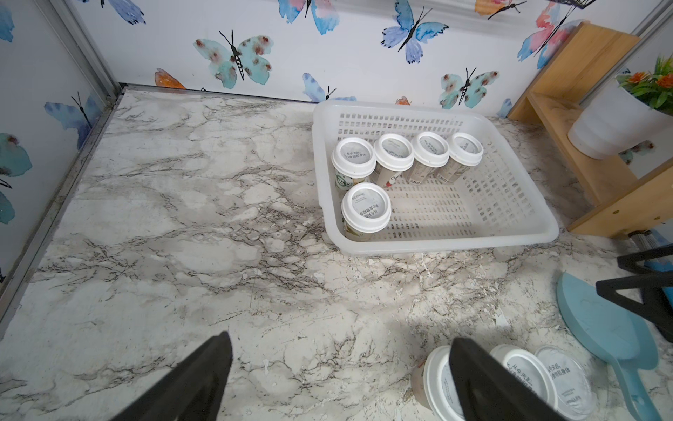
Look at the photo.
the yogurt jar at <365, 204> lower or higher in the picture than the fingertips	higher
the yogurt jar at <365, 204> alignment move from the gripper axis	right by 37 millimeters, down by 47 millimeters
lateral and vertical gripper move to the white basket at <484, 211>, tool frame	right by 259 millimeters, down by 97 millimeters
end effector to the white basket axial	315 millimeters
